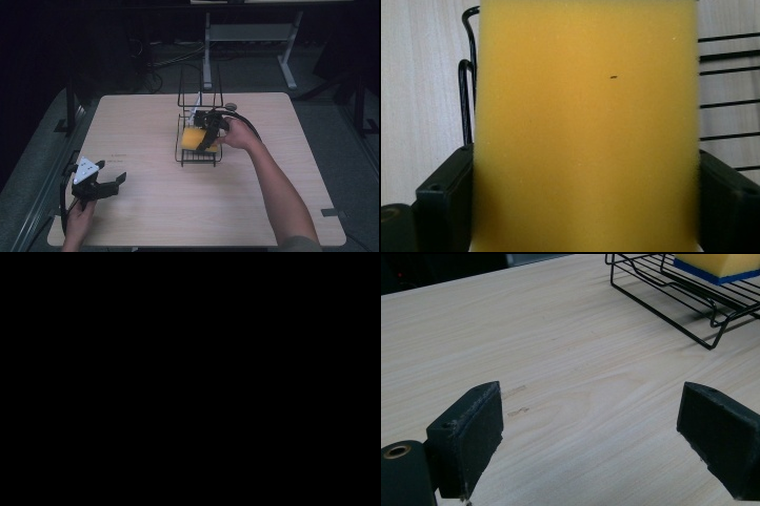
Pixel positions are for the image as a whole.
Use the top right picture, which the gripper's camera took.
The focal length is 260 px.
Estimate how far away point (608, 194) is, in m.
0.075
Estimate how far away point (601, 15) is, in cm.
7.6
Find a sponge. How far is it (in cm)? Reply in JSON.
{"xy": [586, 138], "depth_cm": 7.5}
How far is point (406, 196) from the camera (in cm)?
17.5
